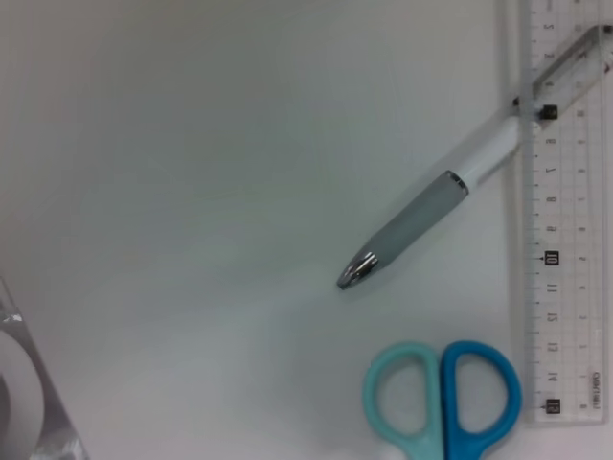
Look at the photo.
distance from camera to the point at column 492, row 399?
approximately 204 millimeters

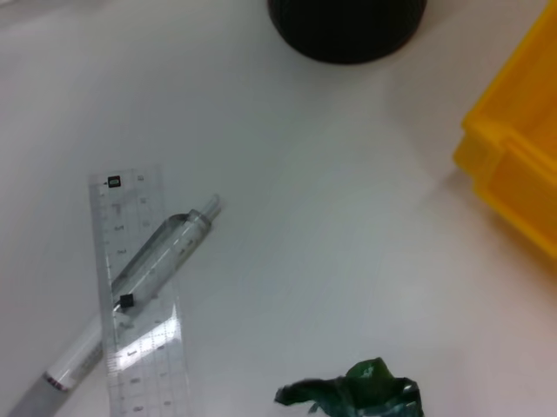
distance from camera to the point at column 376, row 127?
approximately 250 millimeters

